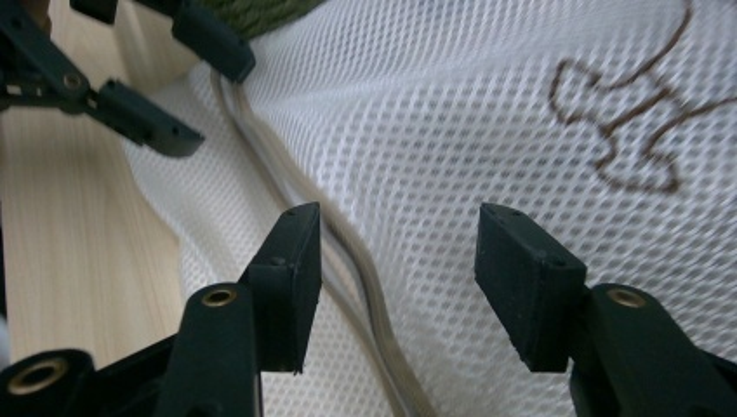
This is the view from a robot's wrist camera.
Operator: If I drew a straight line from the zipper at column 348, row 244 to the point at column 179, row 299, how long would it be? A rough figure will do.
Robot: Close to 9 cm.
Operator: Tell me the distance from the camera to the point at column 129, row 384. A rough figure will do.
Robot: The camera is 6 cm from the point at column 129, row 384.
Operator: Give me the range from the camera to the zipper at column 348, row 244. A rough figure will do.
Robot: Somewhere near 17 cm.
